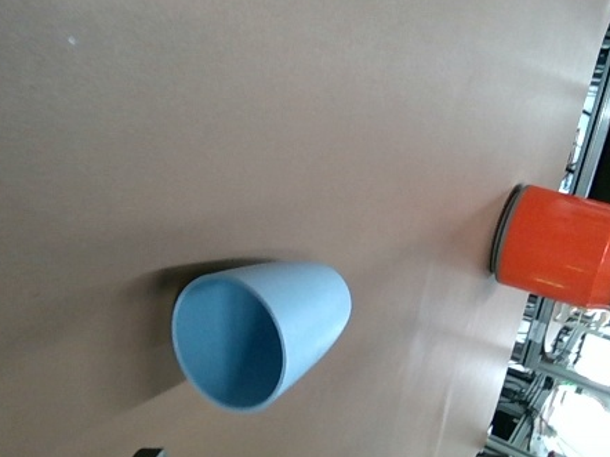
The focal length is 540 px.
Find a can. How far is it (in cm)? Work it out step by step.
Position in the image: (565, 245)
Edges: (549, 298), (577, 196)
Size in the image = √((577 - 549)² + (298 - 196)²) = 106 px
Actual size ≈ 17.1 cm
Distance from the camera = focal length × actual size / size in the image = 540 × 17.1 / 106 = 87.1 cm
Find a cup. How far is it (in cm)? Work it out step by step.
Position in the image: (260, 337)
Edges: (192, 384), (313, 263)
Size in the image = √((313 - 192)² + (384 - 263)²) = 171 px
Actual size ≈ 10.1 cm
Distance from the camera = focal length × actual size / size in the image = 540 × 10.1 / 171 = 31.9 cm
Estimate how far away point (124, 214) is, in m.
0.253
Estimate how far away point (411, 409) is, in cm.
77.3
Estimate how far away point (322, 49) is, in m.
0.344
